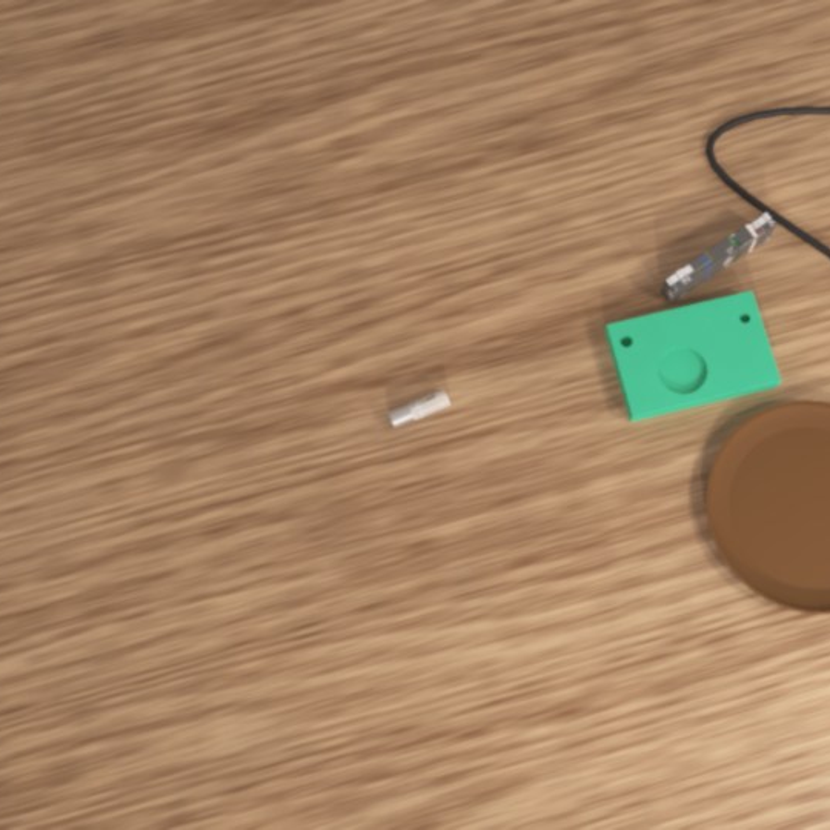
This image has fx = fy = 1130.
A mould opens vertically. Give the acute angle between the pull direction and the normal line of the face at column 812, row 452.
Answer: ~0°
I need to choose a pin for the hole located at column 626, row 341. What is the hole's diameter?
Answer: ~1.0 centimeters
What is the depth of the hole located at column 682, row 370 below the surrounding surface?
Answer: ~0.5 centimeters
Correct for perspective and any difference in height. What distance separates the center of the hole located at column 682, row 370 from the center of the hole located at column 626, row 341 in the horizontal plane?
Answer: ~5.2 centimeters
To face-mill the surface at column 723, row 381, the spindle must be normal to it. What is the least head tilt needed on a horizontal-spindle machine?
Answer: ~90°
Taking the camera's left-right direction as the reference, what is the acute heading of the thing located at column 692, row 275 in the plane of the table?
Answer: ~33°
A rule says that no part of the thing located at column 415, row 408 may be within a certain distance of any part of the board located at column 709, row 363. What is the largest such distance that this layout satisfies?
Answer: ~14.1 centimeters
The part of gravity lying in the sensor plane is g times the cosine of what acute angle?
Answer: ~74°
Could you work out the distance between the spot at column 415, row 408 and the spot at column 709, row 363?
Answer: ~24.4 centimeters
